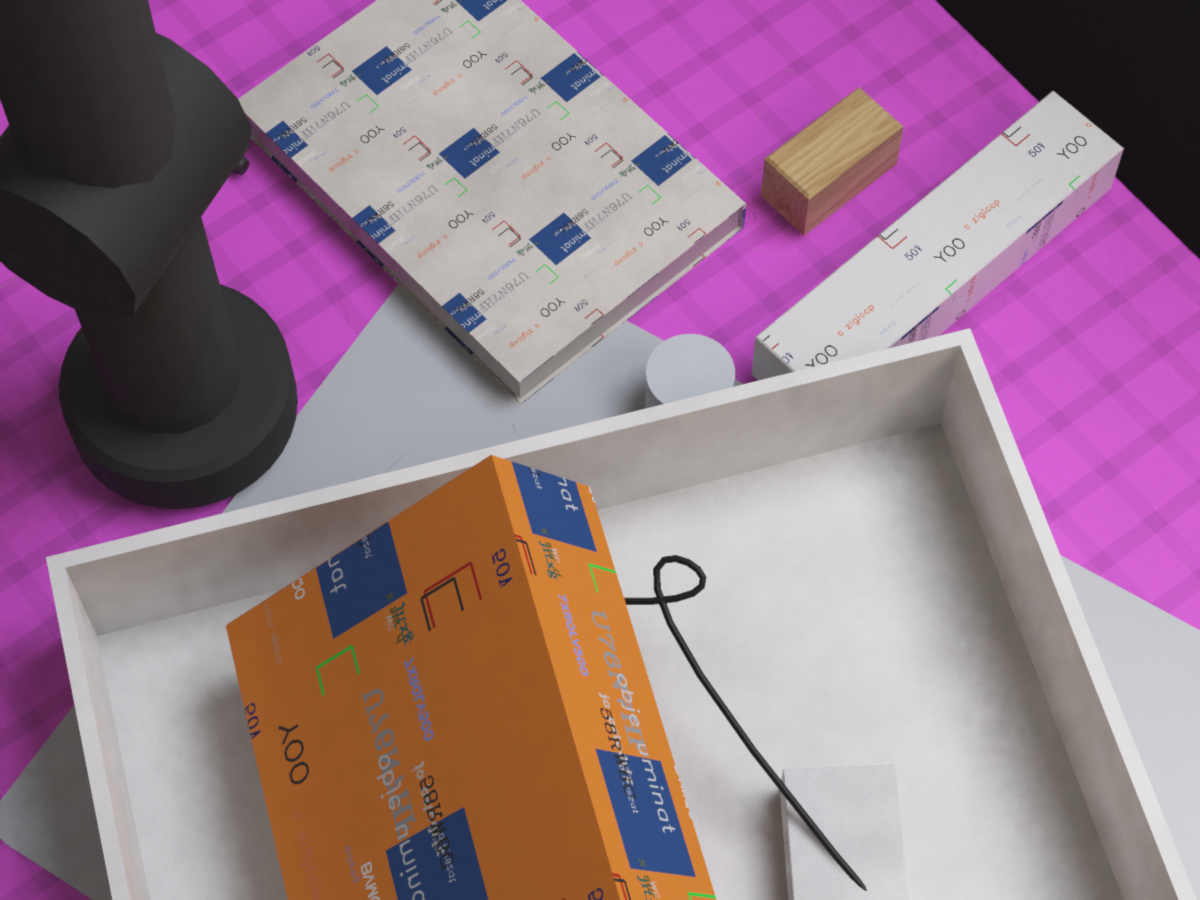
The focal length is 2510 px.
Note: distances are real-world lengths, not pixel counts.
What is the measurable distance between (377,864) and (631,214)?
1.153 ft

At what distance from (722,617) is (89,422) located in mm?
290

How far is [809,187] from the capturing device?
1157 millimetres

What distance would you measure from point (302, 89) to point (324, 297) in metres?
0.105

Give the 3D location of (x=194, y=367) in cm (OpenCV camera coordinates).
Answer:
(-17.1, -3.5, 105.8)

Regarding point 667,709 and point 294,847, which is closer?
point 294,847

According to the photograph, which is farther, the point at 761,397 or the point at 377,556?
the point at 761,397

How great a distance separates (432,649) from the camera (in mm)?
967

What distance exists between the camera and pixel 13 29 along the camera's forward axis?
2.749 ft

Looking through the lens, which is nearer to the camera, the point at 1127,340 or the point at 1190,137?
the point at 1127,340

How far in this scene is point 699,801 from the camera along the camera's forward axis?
3.460 ft

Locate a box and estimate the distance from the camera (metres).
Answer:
(950, 244), 1.140 metres

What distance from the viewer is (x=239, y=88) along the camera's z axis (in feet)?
4.023

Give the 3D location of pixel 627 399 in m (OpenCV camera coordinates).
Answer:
(0.013, -0.023, 1.145)

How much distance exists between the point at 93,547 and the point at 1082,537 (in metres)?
0.430

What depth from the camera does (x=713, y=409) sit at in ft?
3.481

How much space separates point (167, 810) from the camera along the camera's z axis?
105.4cm

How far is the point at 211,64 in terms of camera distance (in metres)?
1.233
